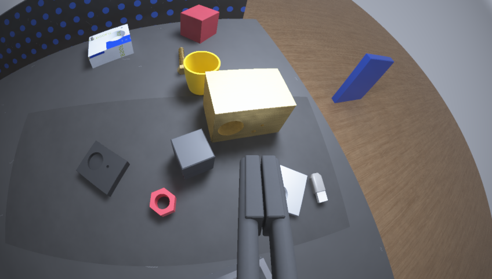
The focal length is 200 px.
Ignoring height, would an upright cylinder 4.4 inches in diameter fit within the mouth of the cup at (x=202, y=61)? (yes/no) no
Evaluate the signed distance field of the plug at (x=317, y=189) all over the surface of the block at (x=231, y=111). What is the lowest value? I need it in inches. 3.6
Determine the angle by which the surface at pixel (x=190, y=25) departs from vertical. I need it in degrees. 0
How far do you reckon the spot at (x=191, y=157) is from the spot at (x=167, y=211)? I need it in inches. 3.0
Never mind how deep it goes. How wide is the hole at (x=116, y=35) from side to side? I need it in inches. 1.7
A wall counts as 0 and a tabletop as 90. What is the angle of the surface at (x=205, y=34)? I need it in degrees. 0
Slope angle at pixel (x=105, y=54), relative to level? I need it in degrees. 90
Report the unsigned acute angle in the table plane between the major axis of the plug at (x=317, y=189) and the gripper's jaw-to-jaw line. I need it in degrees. 78
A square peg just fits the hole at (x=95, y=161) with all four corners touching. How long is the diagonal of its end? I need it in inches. 1.1
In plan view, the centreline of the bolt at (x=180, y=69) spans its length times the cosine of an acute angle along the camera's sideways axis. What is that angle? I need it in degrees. 75
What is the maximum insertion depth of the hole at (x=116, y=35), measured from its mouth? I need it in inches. 0.6
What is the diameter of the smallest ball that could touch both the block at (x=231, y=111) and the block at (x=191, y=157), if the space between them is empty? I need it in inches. 0.6
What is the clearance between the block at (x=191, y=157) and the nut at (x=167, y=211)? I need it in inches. 1.1
